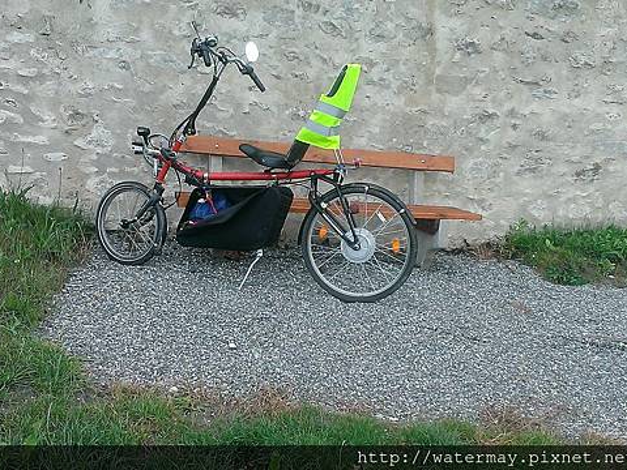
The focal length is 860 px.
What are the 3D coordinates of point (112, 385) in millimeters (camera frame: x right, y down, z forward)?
(-824, 620, 3549)

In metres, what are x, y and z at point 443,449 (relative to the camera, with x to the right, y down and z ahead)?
(0.48, 0.79, 3.18)

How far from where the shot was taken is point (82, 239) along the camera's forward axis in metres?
5.44

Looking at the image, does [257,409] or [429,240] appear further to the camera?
[429,240]

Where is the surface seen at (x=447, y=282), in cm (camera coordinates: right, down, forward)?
(84, 30, 540)

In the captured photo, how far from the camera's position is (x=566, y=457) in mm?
3230

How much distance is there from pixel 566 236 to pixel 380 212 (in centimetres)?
180

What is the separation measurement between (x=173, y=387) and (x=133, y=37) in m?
2.79

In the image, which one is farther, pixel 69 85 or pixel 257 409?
pixel 69 85

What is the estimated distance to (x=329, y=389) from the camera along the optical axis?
3703mm

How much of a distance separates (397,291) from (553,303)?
0.95m

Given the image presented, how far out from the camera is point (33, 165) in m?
5.65

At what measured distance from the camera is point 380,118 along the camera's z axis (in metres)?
5.82

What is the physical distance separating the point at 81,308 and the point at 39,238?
94cm

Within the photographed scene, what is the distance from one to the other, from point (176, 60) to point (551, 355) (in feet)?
9.86

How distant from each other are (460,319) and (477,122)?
175 cm

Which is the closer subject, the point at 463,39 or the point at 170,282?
the point at 170,282

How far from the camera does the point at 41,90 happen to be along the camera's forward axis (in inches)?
219

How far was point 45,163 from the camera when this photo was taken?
5653 mm

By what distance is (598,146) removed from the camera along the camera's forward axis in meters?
6.07

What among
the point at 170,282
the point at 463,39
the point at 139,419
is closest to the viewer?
the point at 139,419

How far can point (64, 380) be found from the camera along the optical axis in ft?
11.5

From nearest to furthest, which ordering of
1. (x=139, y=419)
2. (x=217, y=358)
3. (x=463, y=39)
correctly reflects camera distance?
1. (x=139, y=419)
2. (x=217, y=358)
3. (x=463, y=39)
